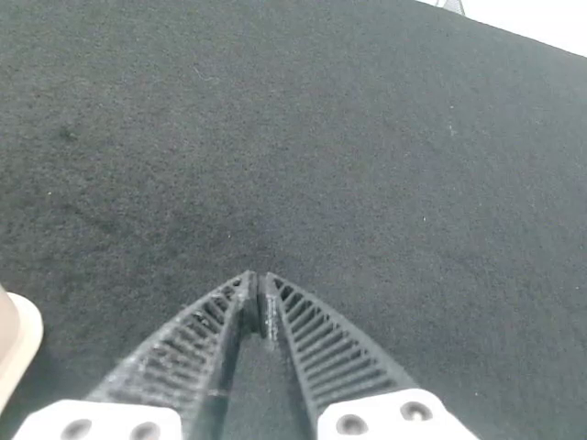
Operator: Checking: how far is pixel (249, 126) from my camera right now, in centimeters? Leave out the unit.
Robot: 22.7
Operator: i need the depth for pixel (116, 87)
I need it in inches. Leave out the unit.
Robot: 8.8
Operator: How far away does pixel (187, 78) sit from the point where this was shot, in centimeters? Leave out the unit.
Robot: 23.6
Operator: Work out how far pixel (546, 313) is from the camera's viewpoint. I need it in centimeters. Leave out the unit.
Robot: 20.8
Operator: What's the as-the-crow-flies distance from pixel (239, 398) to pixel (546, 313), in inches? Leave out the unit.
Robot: 6.1
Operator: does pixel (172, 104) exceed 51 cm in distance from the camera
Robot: No
